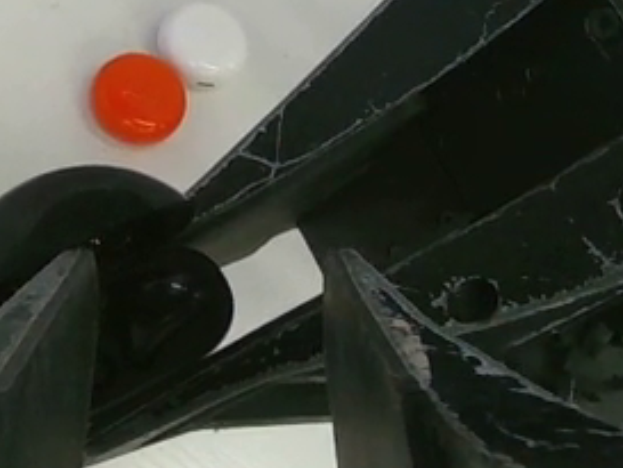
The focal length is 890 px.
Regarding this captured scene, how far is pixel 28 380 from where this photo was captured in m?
0.097

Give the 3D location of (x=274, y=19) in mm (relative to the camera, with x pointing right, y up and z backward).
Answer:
(-21, 124, -507)

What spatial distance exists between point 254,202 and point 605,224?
0.061 metres

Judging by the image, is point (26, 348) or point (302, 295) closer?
point (26, 348)

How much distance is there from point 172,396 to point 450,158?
0.236ft

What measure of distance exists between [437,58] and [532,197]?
30mm

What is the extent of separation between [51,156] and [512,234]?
1.036ft

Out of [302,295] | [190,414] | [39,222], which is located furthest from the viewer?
[302,295]

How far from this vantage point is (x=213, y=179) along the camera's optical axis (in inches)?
6.63

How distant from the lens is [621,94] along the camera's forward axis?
15.6 centimetres

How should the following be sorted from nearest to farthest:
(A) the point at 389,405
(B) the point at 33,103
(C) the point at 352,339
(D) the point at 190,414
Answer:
(A) the point at 389,405
(C) the point at 352,339
(D) the point at 190,414
(B) the point at 33,103

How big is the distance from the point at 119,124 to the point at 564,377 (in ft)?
0.884

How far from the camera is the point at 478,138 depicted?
177mm

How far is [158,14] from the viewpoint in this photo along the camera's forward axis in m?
0.476

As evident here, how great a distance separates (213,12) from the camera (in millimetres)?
468

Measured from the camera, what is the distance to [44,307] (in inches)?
4.43

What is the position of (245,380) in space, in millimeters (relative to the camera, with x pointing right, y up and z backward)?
(-12, -26, -163)

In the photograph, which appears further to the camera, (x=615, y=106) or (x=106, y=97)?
(x=106, y=97)

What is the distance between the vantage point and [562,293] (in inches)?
6.01

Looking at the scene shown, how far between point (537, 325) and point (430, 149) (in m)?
0.041

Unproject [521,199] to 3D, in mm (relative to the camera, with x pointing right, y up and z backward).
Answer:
(35, 6, -154)

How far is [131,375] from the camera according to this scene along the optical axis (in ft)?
0.515

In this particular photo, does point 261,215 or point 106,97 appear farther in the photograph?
point 106,97
